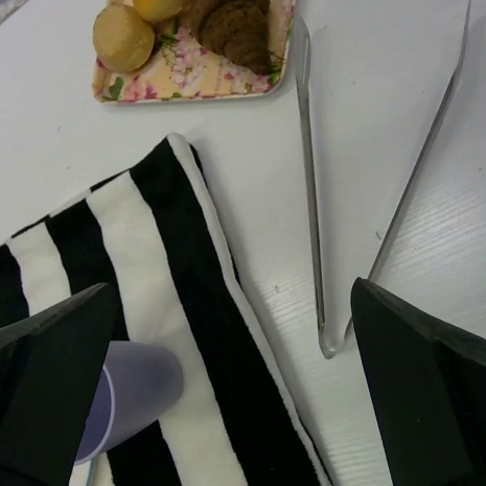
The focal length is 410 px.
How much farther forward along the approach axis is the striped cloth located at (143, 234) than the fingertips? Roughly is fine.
about 17 cm
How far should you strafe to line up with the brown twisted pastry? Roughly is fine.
1 cm to the left
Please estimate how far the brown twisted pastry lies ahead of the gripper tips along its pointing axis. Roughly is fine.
about 28 cm
